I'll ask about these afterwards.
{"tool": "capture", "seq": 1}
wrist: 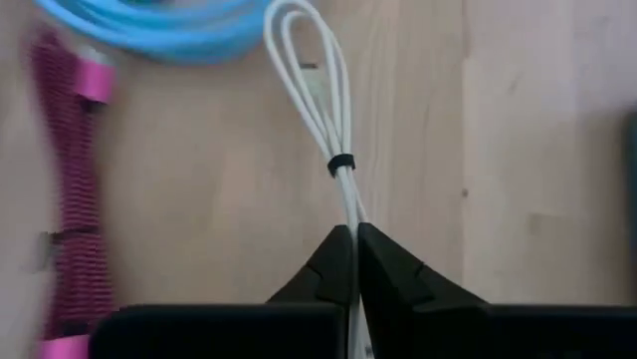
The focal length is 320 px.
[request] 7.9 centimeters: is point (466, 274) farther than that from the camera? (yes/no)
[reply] Yes
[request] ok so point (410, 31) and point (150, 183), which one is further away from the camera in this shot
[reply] Point (410, 31)
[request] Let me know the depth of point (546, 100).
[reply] Approx. 22.2 centimeters
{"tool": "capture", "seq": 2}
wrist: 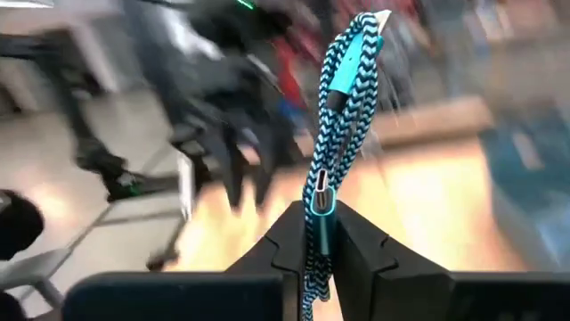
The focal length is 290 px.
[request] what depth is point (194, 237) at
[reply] Approx. 57.4 centimeters
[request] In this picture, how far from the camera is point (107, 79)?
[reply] Approx. 466.5 centimeters
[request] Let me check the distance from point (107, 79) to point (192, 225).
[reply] Approx. 511.2 centimeters
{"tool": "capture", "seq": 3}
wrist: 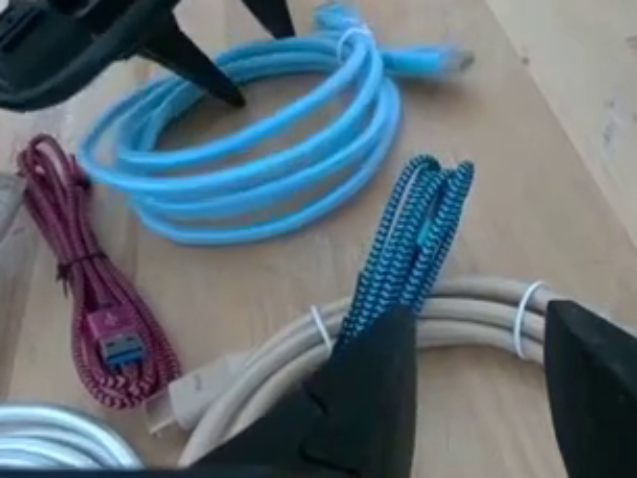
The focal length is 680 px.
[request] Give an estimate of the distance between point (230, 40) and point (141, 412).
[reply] Approx. 22.8 centimeters
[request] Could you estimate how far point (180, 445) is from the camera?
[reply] Approx. 22.9 centimeters
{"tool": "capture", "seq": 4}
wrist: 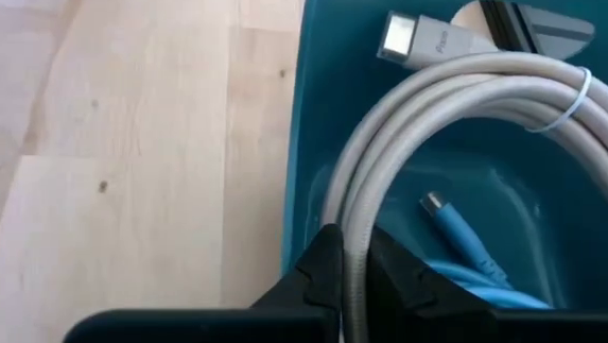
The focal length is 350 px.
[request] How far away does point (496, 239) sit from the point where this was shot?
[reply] Approx. 16.0 centimeters
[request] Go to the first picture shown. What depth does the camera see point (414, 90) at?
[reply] Approx. 19.7 centimeters
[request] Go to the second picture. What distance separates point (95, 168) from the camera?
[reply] Approx. 70.7 centimeters
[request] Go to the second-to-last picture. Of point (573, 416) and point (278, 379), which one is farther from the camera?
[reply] Point (278, 379)
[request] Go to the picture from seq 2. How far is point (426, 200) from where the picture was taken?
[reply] Approx. 51.1 centimeters
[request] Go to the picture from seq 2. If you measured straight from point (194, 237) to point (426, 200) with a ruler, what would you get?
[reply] Approx. 44.5 centimeters
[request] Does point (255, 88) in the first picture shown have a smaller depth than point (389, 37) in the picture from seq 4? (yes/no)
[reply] No
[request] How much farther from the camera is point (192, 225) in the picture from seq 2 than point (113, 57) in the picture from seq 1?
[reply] 45.2 centimeters
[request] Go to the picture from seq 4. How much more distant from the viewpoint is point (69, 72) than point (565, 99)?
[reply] Approx. 8.0 centimeters
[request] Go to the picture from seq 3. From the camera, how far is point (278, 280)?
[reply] Approx. 26.5 centimeters
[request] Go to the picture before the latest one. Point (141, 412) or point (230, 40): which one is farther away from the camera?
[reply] Point (230, 40)
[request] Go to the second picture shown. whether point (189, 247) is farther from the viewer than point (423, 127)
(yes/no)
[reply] No
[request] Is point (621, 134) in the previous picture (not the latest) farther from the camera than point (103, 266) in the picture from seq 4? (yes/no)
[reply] Yes
